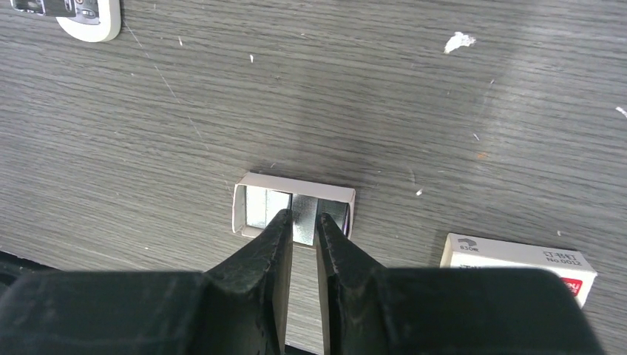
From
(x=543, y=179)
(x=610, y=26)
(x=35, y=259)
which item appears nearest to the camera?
(x=610, y=26)

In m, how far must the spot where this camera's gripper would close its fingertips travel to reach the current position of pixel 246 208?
0.034

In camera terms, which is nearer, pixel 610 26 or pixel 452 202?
pixel 610 26

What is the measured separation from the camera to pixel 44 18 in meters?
0.155

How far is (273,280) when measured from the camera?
7.8 centimetres

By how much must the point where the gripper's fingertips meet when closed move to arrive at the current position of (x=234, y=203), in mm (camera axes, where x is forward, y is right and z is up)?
(9, -34, 7)

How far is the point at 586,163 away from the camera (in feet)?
0.403

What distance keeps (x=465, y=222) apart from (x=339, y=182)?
0.197 ft

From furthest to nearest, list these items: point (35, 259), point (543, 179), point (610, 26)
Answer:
1. point (35, 259)
2. point (543, 179)
3. point (610, 26)

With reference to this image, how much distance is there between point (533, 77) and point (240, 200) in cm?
13.3

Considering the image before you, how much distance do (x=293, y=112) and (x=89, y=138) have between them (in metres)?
0.122

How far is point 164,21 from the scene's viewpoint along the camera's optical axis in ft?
0.461

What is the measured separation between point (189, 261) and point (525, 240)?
0.182 m

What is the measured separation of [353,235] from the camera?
0.162m

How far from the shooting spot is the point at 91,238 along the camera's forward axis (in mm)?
213

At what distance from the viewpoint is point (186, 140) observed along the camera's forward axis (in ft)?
0.535

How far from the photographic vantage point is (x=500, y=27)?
11.2cm

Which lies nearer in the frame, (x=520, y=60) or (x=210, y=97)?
(x=520, y=60)

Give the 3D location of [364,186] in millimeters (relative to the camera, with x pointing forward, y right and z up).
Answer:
(149, 25, -2)

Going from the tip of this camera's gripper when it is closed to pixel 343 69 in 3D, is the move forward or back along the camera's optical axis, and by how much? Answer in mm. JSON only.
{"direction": "back", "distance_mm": 19}

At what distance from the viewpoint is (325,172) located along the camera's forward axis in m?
0.152

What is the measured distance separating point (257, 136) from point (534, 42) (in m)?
0.115

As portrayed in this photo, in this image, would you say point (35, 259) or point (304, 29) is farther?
point (35, 259)

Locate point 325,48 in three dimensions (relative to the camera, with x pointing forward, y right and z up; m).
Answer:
(0.129, 0.006, 0.054)

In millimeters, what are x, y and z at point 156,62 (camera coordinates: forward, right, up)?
(150, -72, 56)

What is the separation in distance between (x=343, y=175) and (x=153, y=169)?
106 millimetres

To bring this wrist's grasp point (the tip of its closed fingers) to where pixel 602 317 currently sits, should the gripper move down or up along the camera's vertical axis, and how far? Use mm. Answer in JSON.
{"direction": "down", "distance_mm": 45}
